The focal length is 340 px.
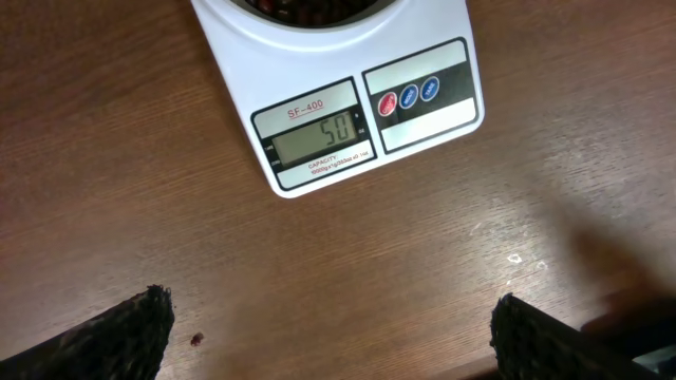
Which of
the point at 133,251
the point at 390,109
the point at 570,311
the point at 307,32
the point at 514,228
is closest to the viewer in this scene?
the point at 307,32

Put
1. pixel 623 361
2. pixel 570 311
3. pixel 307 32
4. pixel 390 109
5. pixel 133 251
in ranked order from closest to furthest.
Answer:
pixel 623 361 → pixel 307 32 → pixel 390 109 → pixel 133 251 → pixel 570 311

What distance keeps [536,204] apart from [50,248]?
0.362 m

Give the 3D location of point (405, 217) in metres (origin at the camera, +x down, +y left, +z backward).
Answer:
(0.021, -0.050, -0.261)

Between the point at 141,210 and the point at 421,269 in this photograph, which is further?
the point at 421,269

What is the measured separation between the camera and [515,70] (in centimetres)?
24.2

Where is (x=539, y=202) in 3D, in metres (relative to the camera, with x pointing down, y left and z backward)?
(0.009, -0.157, -0.268)

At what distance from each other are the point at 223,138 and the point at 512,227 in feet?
0.753

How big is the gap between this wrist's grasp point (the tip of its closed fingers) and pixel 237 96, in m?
0.155

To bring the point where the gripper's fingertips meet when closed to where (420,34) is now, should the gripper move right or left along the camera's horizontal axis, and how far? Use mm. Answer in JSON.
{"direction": "right", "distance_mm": 51}

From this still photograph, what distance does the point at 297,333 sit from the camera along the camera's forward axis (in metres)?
0.275

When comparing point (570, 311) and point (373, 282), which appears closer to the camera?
point (373, 282)

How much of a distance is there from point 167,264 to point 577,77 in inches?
12.99

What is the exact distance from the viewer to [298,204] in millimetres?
250

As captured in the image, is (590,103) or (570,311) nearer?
(590,103)

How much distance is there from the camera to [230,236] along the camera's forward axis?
25.1 centimetres

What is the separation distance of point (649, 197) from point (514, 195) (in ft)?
0.383

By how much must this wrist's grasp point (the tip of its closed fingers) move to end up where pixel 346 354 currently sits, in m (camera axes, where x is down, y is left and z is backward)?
(0.102, -0.007, -0.189)

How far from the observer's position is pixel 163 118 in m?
0.227

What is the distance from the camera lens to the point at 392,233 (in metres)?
0.262

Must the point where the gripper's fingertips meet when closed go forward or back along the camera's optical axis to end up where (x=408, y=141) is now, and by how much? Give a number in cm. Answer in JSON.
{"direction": "forward", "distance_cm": 13.5}

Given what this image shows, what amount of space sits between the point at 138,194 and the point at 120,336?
19.1 cm

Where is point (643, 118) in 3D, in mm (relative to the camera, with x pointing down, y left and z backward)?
(-55, -233, -260)

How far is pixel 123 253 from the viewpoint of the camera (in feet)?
0.807

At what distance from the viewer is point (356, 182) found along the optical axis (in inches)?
9.85

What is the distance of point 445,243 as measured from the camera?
0.269m

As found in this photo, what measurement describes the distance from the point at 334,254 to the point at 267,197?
0.218 ft
